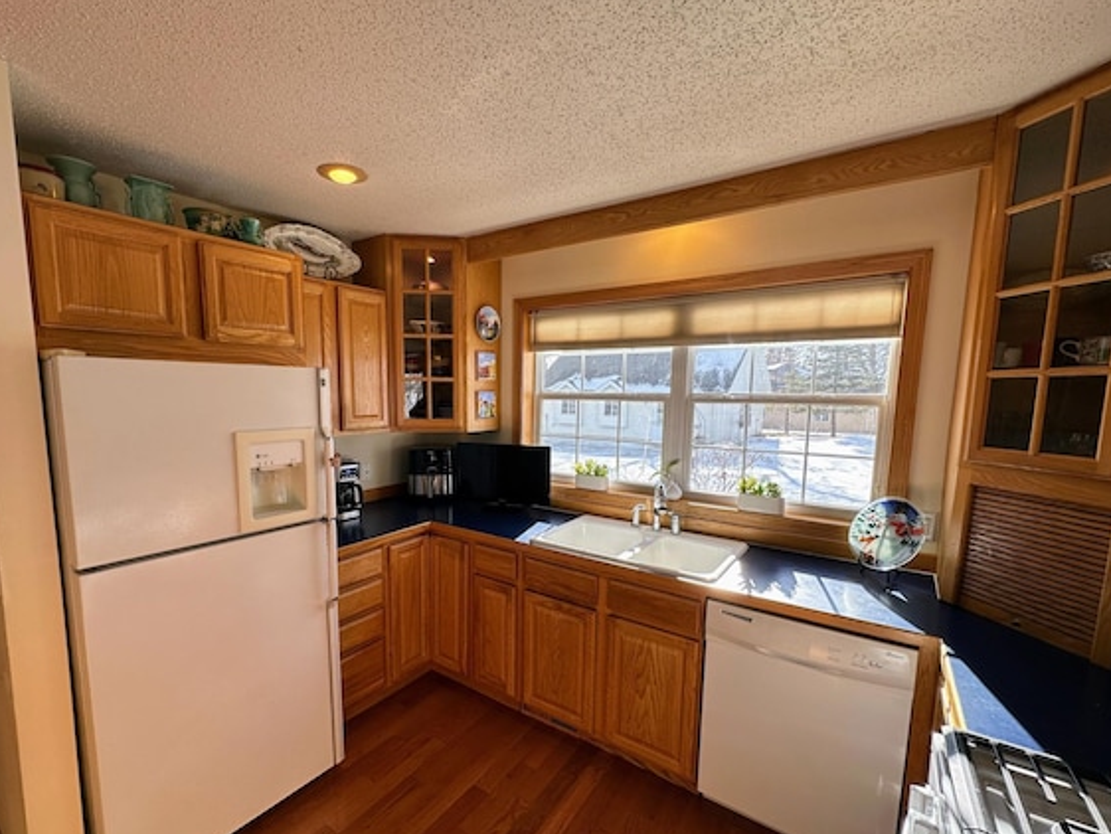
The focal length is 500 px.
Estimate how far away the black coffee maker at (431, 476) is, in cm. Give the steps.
Edges: (430, 446), (430, 499)
True span: about 32.2 cm
Span in pixels = 499 - 446 = 53 px
Depth = focal length * true span / span in pixels = 500 * 32.2 / 53 = 303.8 cm
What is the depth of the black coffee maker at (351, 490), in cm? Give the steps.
Edges: (349, 460), (349, 520)
True span: about 31.8 cm
Span in pixels = 520 - 460 = 60 px
Depth = focal length * true span / span in pixels = 500 * 31.8 / 60 = 265.0 cm
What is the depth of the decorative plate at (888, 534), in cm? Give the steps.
Edges: (848, 534), (927, 534)
True span: about 29.0 cm
Span in pixels = 927 - 848 = 79 px
Depth = focal length * true span / span in pixels = 500 * 29.0 / 79 = 183.5 cm
